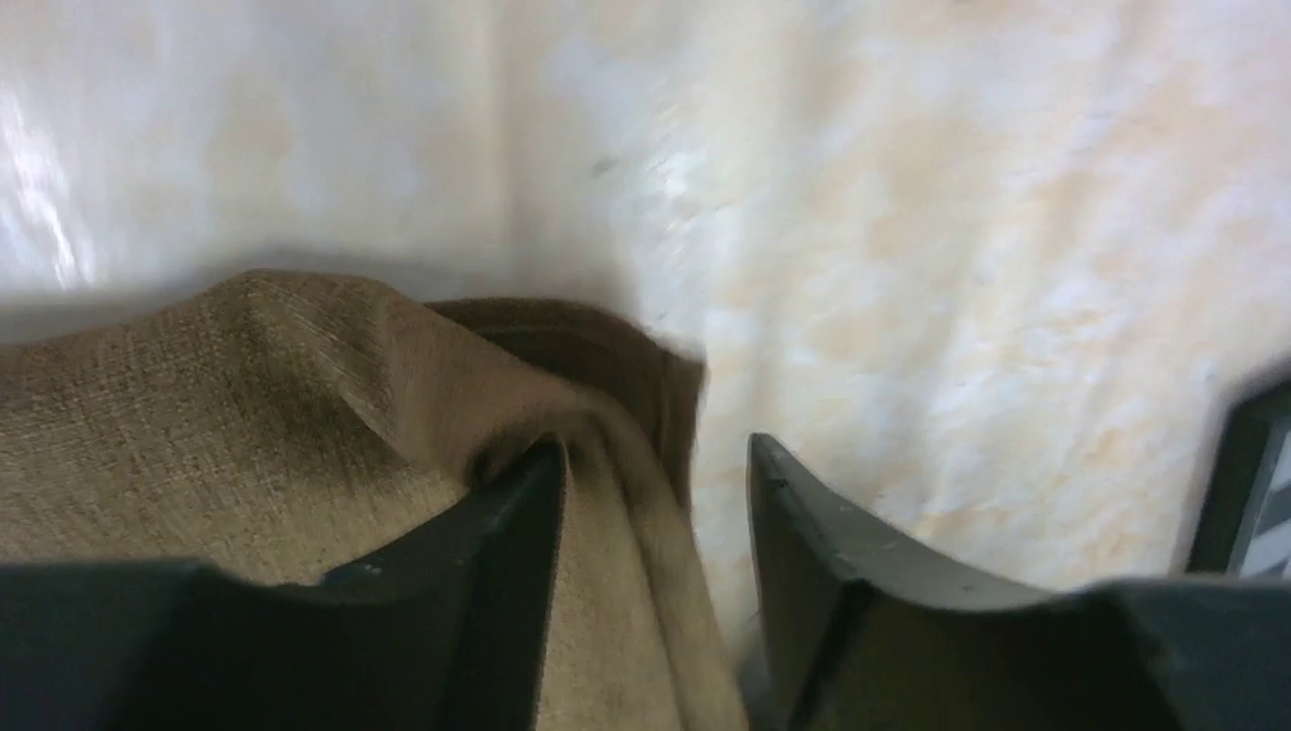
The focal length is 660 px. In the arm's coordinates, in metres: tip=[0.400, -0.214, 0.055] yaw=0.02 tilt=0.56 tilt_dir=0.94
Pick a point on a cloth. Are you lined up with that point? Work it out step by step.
Cloth: at (248, 430)
Where the gripper would land: (617, 395)
Offset right in the image: about -0.085 m
Offset up in the image: about 0.007 m, ignoring height (the point only appears below the landing spot because of the viewpoint)
Image right, in the arm's axes = (cos(yaw), sin(yaw)) = (cos(0.02), sin(0.02)) = (1.000, 0.020)
Image up, in the arm's axes = (-sin(yaw), cos(yaw)) = (-0.020, 1.000)
Move = offset right * image right + offset up * image up = -0.085 * (1.000, 0.020) + 0.007 * (-0.020, 1.000) = (-0.085, 0.005) m
Goal = tip + move = (0.400, -0.214) + (-0.085, 0.005) = (0.315, -0.209) m
Distance to move = sqrt((-0.085)^2 + 0.005^2) = 0.085 m
Lined up (within 0.02 m)? 0.085 >= 0.02, so no
